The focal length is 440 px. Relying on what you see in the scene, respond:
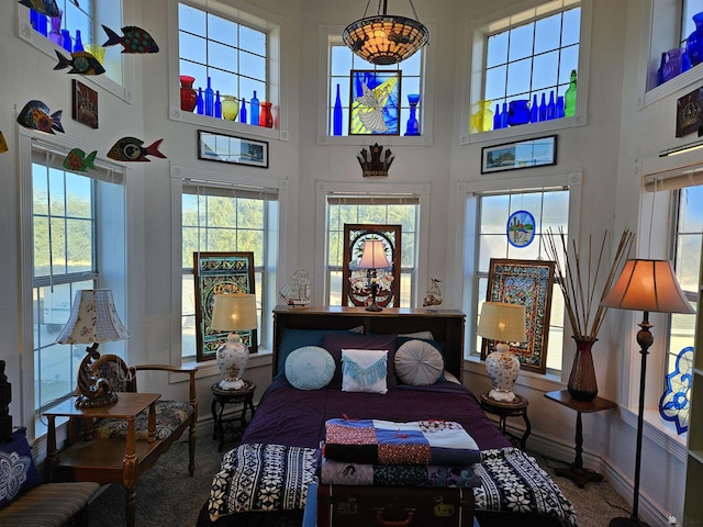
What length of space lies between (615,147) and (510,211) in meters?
1.00

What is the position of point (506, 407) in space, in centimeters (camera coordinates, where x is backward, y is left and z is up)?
(-339, -120, -111)

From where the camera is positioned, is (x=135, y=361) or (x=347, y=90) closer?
(x=135, y=361)

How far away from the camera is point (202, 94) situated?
3973 mm

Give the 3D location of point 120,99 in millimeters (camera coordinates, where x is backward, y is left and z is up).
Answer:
(-3232, 1701, 1208)

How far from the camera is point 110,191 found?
10.9 ft

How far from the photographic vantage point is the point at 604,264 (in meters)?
3.40

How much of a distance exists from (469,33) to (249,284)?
3.21m

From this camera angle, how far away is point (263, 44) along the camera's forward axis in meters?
4.31

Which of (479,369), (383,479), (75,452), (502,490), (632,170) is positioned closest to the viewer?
(383,479)

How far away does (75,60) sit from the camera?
8.27 feet

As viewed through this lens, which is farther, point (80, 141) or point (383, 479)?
point (80, 141)

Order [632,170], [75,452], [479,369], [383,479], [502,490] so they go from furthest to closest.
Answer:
[479,369] > [632,170] > [75,452] > [502,490] > [383,479]

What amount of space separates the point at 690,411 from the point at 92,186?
12.9ft

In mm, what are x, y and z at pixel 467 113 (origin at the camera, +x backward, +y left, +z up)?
(-4234, -1117, 1445)

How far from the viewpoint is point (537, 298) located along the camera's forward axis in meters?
3.91

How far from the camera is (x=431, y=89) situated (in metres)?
4.33

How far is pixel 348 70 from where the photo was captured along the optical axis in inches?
177

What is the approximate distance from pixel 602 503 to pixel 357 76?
4.19 meters

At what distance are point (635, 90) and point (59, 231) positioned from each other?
4.06m

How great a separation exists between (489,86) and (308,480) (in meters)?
3.79

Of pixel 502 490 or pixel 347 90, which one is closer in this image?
pixel 502 490

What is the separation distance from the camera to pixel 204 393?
4.00m
